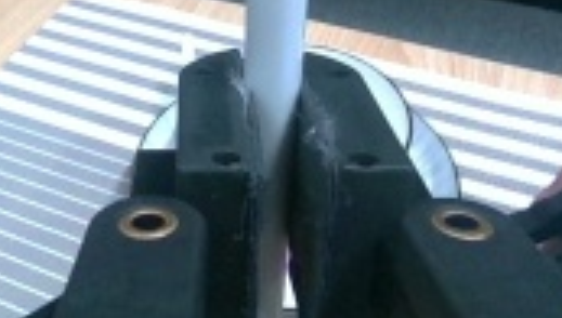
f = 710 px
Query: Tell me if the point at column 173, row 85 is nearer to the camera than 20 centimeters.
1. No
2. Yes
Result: 1
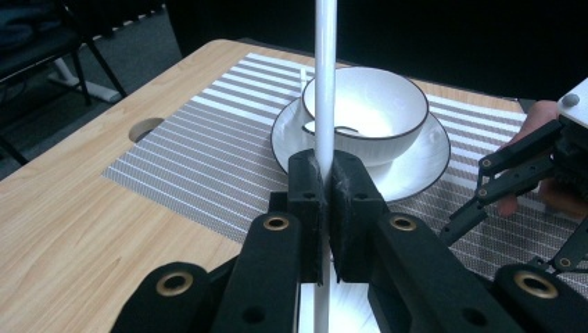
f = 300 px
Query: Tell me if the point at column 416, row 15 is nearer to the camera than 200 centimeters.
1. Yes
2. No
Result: 1
